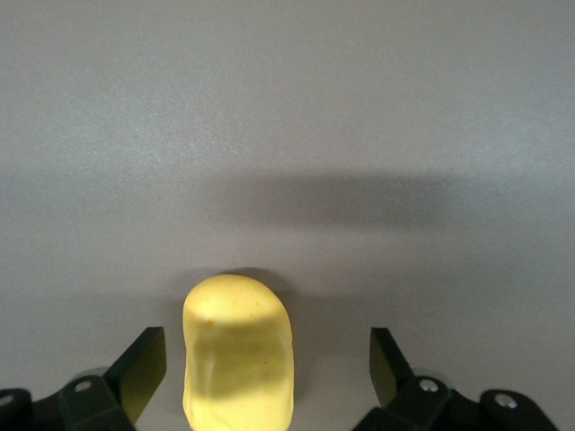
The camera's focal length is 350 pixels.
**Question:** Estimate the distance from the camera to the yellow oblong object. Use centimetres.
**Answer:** 15.2

